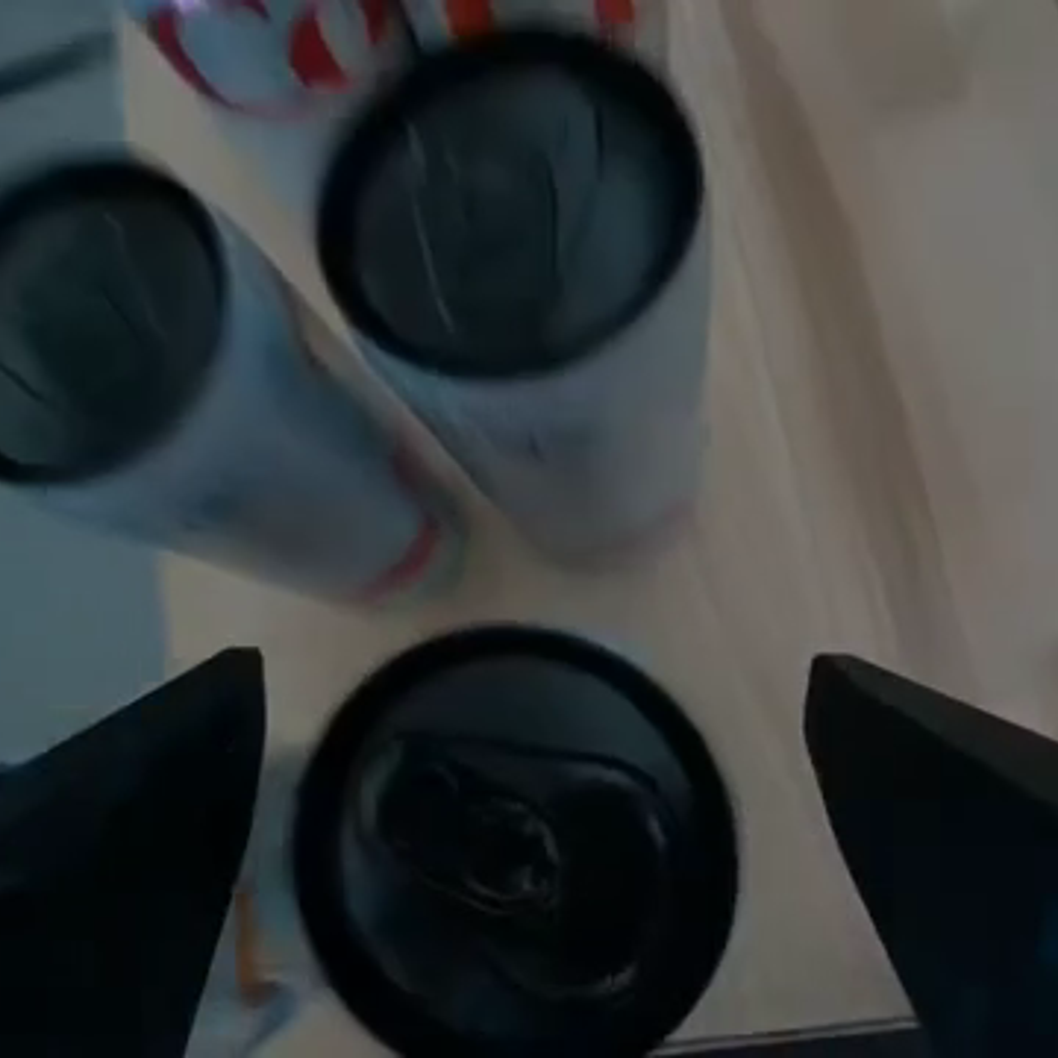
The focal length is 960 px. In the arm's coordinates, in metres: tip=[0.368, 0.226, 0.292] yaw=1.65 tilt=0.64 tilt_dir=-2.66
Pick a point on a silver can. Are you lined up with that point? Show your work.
Silver can: pixel (515, 839)
Where the gripper would land if lowered straight down: (574, 707)
Gap right in the image ≈ -0.006 m
Gap up in the image ≈ -0.016 m
Image right, in the arm's axes = (cos(yaw), sin(yaw)) = (cos(1.65), sin(1.65)) = (-0.079, 0.997)
Image up, in the arm's axes = (-sin(yaw), cos(yaw)) = (-0.997, -0.079)
Move = gap right × image right + gap up × image up = -0.006 × (-0.079, 0.997) + (-0.016) × (-0.997, -0.079) = (0.016, -0.005) m
Goal = tip + move = (0.368, 0.226) + (0.016, -0.005) = (0.384, 0.221) m
Distance to move = √(0.016² + (-0.005)²) = 0.017 m
Lined up (within 0.02 m)? 0.017 < 0.02, so yes
